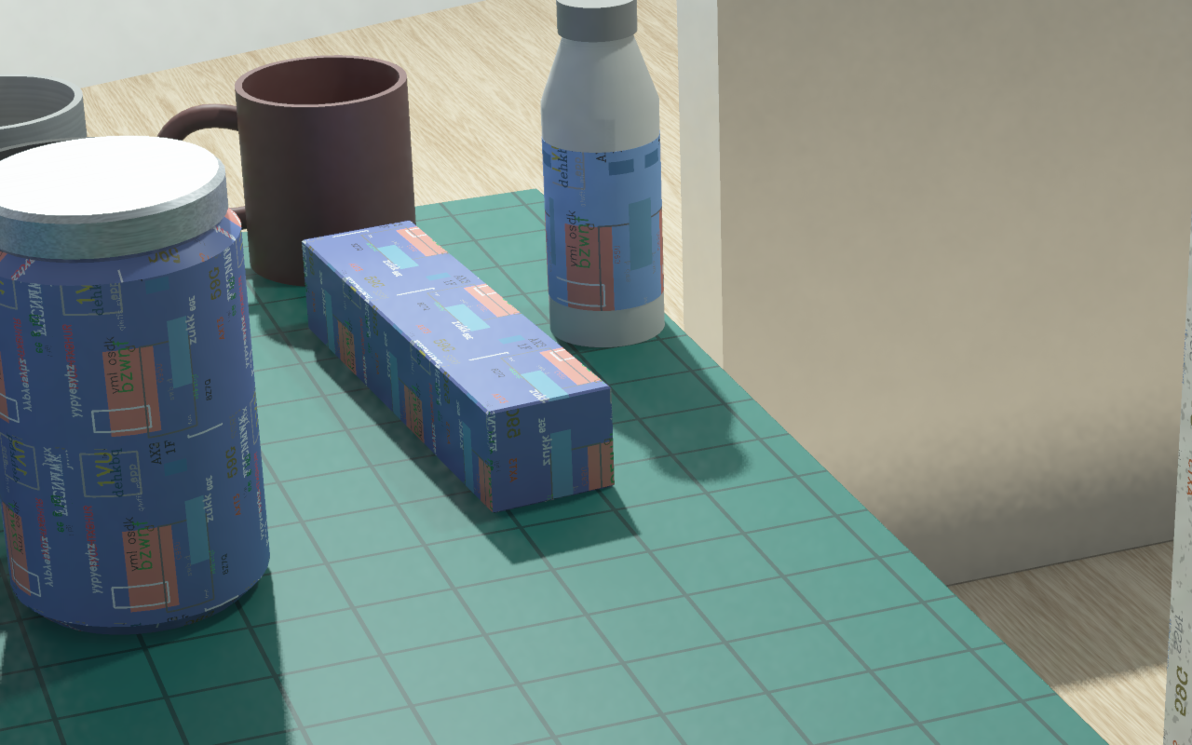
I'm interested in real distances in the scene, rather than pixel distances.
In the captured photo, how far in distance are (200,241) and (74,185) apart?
4.2 cm

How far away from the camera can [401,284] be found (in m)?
1.045

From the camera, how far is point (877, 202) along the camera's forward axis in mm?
2331

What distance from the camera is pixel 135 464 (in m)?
0.853

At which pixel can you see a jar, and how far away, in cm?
(127, 386), 84.3 cm

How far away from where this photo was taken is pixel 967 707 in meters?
0.824

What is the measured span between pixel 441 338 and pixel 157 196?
18.0cm

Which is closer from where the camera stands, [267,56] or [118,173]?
[118,173]

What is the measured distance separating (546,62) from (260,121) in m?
2.877

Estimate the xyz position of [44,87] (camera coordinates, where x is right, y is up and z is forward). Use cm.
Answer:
(-21.5, 11.1, 110.3)

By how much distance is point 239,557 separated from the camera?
88.6 cm

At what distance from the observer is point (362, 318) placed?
104.1 cm

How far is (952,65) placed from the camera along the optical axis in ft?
7.570

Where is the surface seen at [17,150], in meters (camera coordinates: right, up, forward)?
(-0.206, 0.079, 1.010)

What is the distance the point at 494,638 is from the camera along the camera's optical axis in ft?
2.859

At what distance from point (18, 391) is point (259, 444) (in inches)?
3.25

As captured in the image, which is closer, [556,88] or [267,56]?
[556,88]

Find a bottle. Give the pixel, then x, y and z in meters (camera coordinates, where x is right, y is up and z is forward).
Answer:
(602, 180), at (0.002, 0.072, 1.054)

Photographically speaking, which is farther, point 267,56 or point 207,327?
point 267,56
